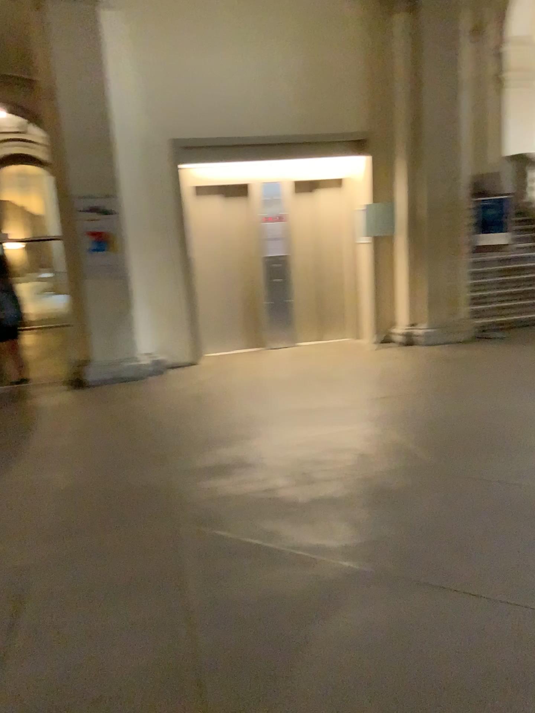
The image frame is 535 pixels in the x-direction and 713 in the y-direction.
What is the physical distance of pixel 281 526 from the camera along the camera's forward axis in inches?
125

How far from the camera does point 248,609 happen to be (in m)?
2.48

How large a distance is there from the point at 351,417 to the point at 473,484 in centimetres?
152

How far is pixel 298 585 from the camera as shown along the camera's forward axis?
104 inches

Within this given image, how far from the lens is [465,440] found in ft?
13.7

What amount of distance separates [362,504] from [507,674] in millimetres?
1354

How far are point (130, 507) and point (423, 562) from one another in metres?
1.71

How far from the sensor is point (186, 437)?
15.4ft

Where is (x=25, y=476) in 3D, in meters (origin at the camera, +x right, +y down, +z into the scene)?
(-1.65, 0.87, 4.05)

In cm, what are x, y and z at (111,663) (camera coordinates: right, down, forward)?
(-58, 118, 223)

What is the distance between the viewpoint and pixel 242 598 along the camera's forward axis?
2557 millimetres

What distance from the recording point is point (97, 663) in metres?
2.23

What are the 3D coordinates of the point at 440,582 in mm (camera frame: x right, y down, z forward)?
(758, 1017, 2582)

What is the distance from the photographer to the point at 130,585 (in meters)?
2.71

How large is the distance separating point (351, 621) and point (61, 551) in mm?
1549

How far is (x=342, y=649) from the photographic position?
87.4 inches
